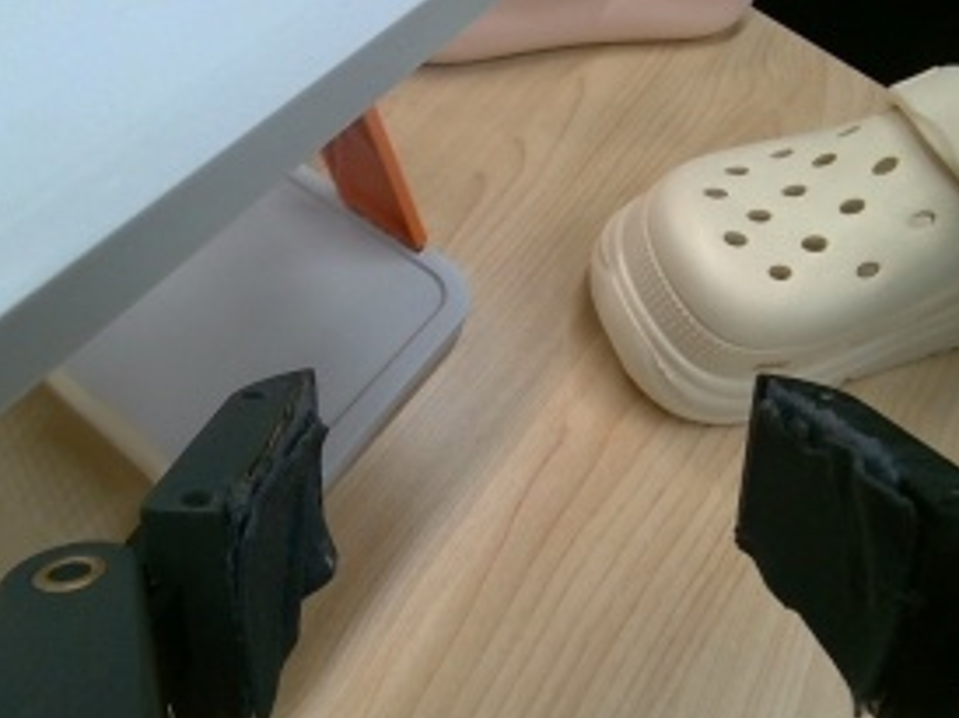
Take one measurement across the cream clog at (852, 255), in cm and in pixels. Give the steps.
Physical span: about 10.6 cm
Edges: (806, 134), (894, 367)
Span in pixels = sqrt((894 - 806)^2 + (367 - 134)^2) = 249 px
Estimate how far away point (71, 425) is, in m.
0.186
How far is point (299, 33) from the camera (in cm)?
10.4
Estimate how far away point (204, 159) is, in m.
0.090
